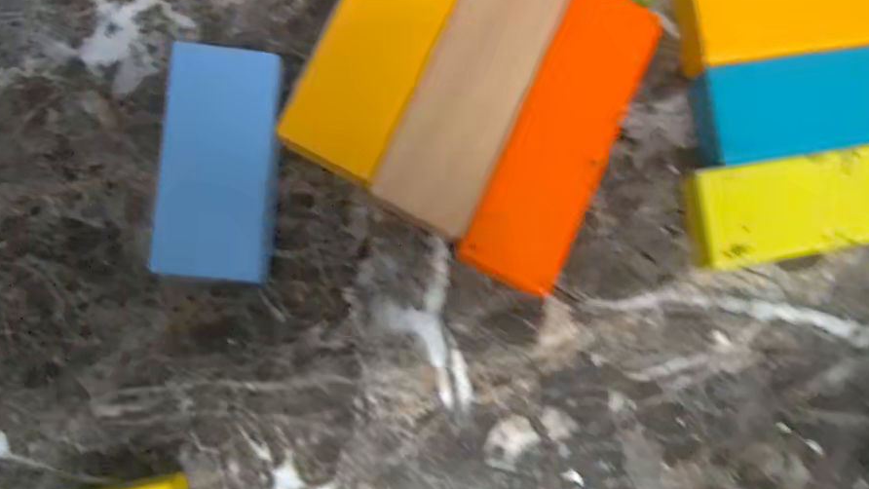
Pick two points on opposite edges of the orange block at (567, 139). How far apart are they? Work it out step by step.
True span ≈ 2.9 cm
Edges: (519, 118), (608, 158)
Span in the image = sqrt((608 - 519)^2 + (158 - 118)^2) = 98 px
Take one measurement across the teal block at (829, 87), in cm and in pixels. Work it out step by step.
True span ≈ 2.9 cm
Edges: (824, 51), (838, 148)
Span in the image = sqrt((838 - 824)^2 + (148 - 51)^2) = 98 px
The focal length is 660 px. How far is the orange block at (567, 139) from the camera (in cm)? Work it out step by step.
Depth = focal length * true span / span in the image = 660 * 2.9 / 98 = 19.5 cm
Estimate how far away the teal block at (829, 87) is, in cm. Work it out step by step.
Depth = focal length * true span / span in the image = 660 * 2.9 / 98 = 19.5 cm
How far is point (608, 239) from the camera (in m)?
0.21
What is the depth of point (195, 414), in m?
0.19
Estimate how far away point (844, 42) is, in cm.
20.9
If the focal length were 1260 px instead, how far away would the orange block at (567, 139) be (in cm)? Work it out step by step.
Depth = focal length * true span / span in the image = 1260 * 2.9 / 98 = 37.3 cm
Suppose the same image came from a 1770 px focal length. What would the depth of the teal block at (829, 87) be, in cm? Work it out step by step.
Depth = focal length * true span / span in the image = 1770 * 2.9 / 98 = 52.4 cm
